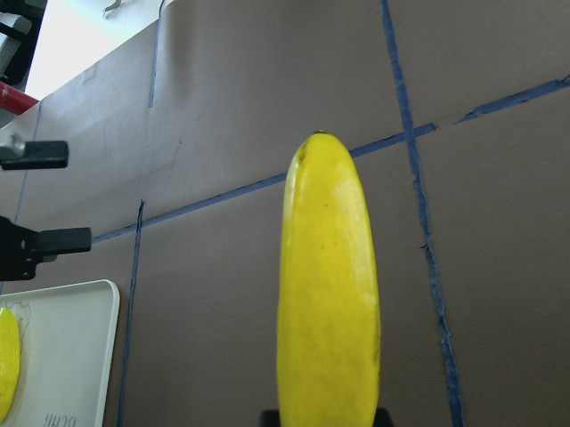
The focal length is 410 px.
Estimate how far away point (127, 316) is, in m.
0.555
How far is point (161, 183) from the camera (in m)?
0.598
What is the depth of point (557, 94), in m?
0.334
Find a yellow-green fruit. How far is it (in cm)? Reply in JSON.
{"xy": [329, 304], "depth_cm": 11.6}
